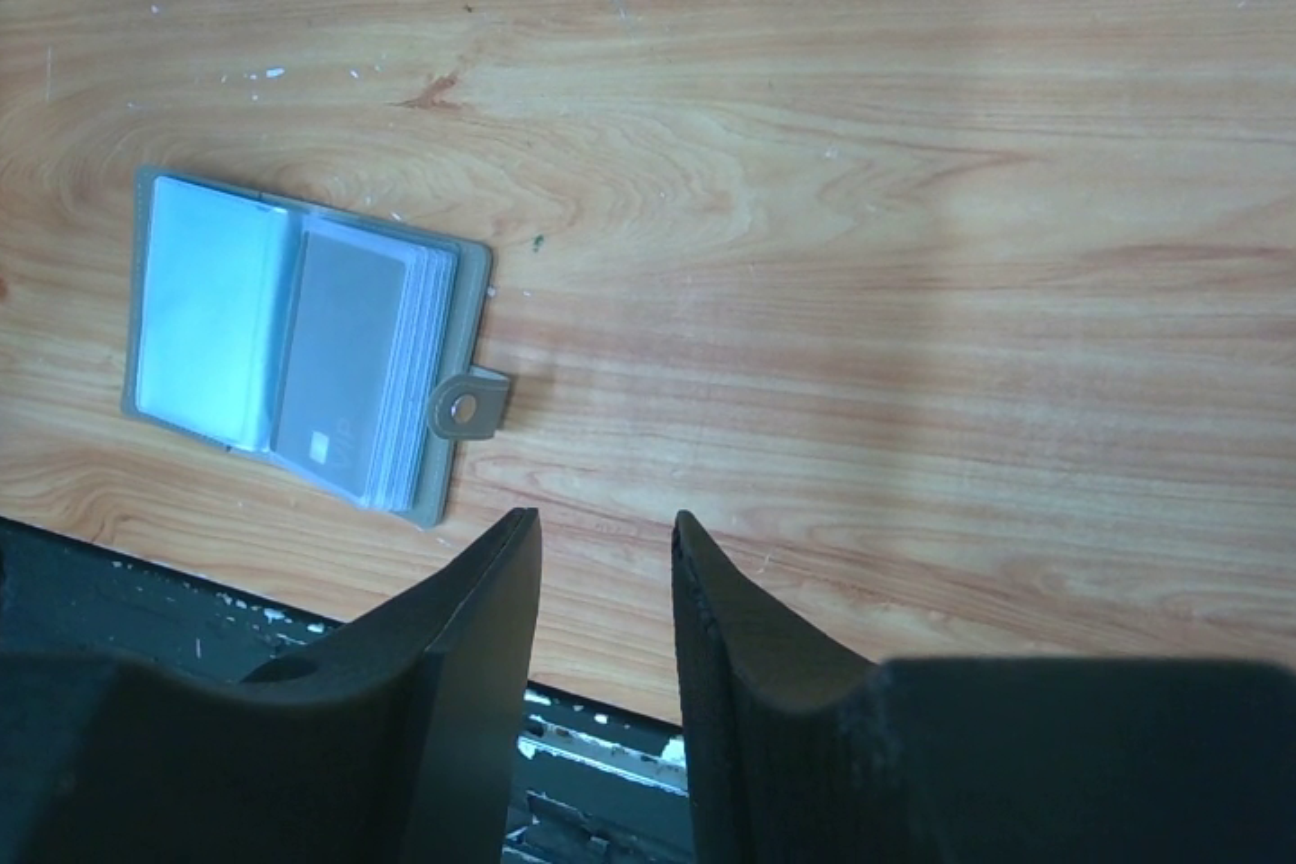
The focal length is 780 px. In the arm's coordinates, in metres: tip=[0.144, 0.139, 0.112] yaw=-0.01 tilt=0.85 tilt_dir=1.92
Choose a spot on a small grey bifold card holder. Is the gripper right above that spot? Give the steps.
Small grey bifold card holder: pixel (305, 310)
Spot straight below the gripper: (735, 464)
Offset right in the picture ≈ -0.158 m
Offset up in the picture ≈ 0.051 m
Picture right, in the arm's axes = (cos(yaw), sin(yaw)) = (cos(-0.01), sin(-0.01)) = (1.000, -0.010)
Picture up, in the arm's axes = (-sin(yaw), cos(yaw)) = (0.010, 1.000)
Move = offset right × picture right + offset up × picture up = -0.158 × (1.000, -0.010) + 0.051 × (0.010, 1.000) = (-0.157, 0.053) m
Goal = tip + move = (0.144, 0.139) + (-0.157, 0.053) = (-0.013, 0.192) m
Length of the move = √((-0.157)² + 0.053²) = 0.166 m
Lined up (within 0.02 m)? 0.166 ≥ 0.02, so no
